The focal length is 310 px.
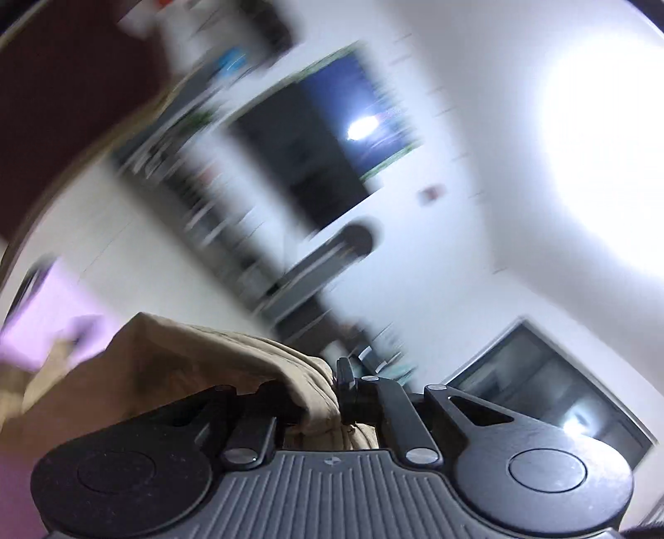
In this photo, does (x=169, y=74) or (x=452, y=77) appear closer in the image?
(x=169, y=74)

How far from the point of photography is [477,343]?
3.195m

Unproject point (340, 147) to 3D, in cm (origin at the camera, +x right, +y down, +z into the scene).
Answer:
(5.2, -118.6, 234.6)

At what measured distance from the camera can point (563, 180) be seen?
74.36 inches

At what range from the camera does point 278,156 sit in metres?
2.205

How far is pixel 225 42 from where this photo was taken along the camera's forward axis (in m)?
1.632

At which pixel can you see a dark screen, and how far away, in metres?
(327, 149), 2.315 metres

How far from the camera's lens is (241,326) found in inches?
88.15

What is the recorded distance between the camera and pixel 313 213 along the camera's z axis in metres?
2.522

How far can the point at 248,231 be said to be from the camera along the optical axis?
234.7 cm

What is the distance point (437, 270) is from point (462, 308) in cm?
68.9

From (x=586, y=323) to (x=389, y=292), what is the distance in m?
2.326

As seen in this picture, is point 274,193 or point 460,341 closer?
point 274,193

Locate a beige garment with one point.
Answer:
(199, 365)

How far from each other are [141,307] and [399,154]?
2376mm

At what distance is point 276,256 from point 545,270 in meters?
2.848

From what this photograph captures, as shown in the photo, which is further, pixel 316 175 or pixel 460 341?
pixel 460 341

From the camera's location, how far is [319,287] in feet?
8.879

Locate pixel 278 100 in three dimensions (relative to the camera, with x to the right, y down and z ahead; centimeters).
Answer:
(-42.5, -145.7, 200.3)
